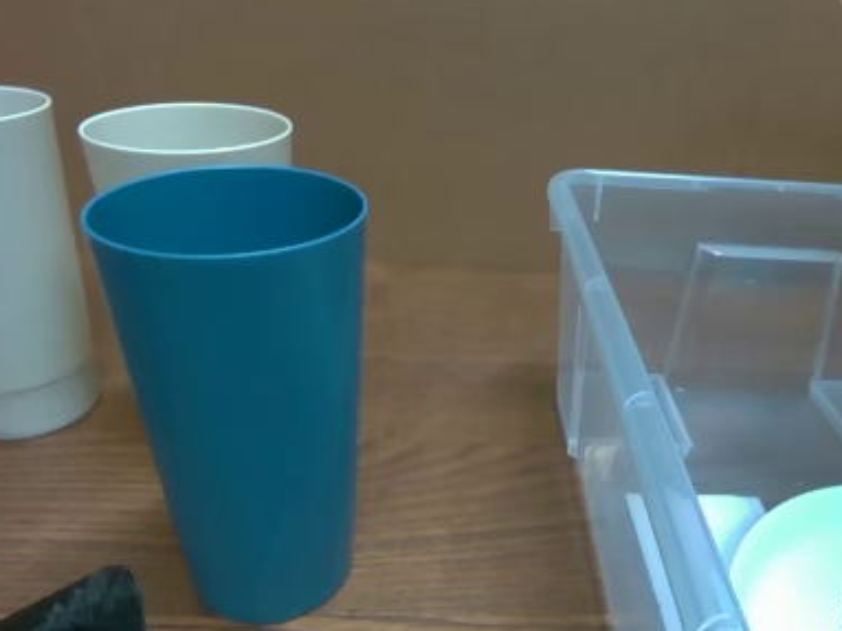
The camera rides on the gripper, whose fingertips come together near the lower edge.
How much reach is still needed along the approach axis to get level with the container near column 832, row 335?
34.7 cm
is the gripper right of the container near column 832, row 335
(yes/no)
No
